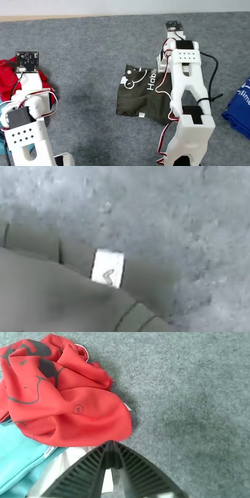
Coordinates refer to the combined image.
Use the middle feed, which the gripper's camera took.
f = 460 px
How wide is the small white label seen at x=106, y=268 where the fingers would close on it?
1.1cm.
